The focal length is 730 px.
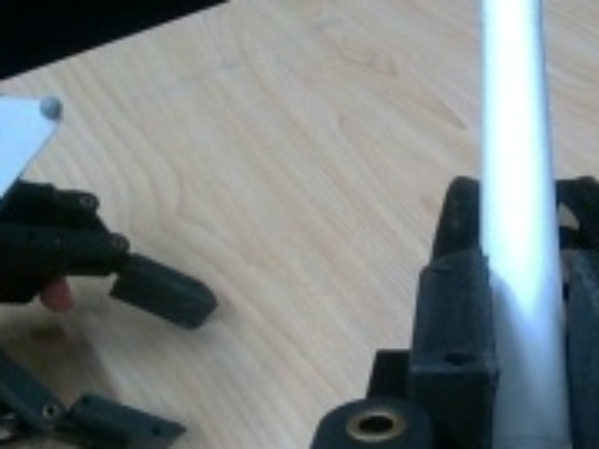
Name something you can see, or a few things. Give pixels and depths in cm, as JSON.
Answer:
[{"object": "slim white cylindrical pen", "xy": [517, 184], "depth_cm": 10.8}]

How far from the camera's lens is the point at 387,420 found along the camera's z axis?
0.07m

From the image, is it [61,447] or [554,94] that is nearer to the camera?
[61,447]

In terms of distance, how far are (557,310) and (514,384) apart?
1.3 centimetres

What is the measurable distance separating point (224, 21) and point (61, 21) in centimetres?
29.7

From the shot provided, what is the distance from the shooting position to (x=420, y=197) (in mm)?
376

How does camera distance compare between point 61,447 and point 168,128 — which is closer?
point 61,447

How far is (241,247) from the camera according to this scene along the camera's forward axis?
37.2 centimetres

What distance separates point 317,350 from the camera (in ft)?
1.04

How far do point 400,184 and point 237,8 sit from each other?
23.8 cm

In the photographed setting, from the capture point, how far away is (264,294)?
1.138 feet

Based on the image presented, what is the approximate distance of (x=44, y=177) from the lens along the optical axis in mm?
443

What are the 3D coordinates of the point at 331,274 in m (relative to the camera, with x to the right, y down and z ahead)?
(0.016, 0.024, 0.347)

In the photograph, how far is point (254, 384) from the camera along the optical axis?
31.0 cm

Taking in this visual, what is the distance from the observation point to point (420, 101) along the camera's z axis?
43.8 centimetres

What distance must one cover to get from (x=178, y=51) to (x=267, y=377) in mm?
286

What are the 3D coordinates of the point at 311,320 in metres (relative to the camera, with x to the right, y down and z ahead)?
(0.006, 0.043, 0.329)

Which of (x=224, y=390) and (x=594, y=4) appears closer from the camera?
(x=224, y=390)
